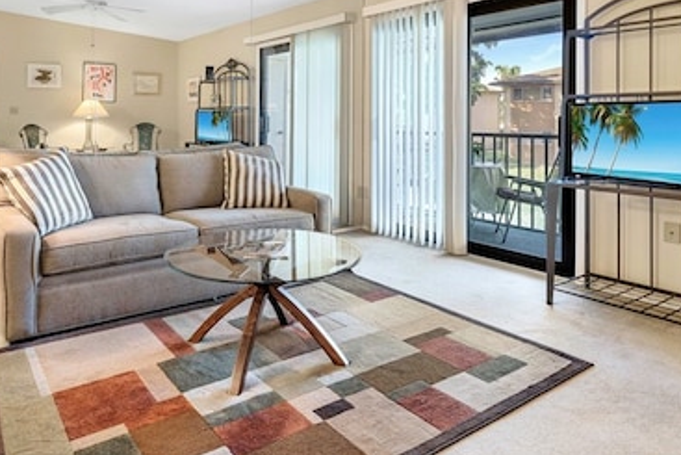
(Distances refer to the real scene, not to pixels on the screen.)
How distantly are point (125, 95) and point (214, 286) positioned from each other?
1.75 meters

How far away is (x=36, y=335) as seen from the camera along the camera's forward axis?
2.32m

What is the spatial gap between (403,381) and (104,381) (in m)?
1.22

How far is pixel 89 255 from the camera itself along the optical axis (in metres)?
2.45

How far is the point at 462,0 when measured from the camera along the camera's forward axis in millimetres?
4002

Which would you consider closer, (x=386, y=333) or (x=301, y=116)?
(x=386, y=333)

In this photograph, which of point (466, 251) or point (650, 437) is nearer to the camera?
point (650, 437)

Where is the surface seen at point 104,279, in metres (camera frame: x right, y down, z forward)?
(-1.24, 0.27, 2.52)

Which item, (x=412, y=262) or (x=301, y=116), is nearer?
(x=412, y=262)

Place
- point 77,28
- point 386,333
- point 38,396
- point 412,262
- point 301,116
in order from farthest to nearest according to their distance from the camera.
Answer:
point 301,116 > point 412,262 > point 77,28 > point 386,333 > point 38,396

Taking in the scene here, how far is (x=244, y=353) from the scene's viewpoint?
2060mm

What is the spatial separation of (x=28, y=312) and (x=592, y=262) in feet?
11.4

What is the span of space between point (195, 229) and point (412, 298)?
138cm

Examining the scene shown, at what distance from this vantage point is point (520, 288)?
3531mm

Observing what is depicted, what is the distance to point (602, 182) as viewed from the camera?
10.3 ft

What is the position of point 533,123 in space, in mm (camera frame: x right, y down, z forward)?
(1574, -891, 4328)

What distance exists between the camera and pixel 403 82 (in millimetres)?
4534

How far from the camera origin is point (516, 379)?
2.28m

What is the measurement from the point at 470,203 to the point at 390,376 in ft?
8.24

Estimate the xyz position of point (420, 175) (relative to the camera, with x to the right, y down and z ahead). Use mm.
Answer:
(681, -485, 4541)

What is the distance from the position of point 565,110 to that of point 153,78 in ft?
9.85

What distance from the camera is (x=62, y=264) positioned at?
2365mm

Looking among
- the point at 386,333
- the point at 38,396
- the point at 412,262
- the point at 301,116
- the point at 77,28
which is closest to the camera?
the point at 38,396
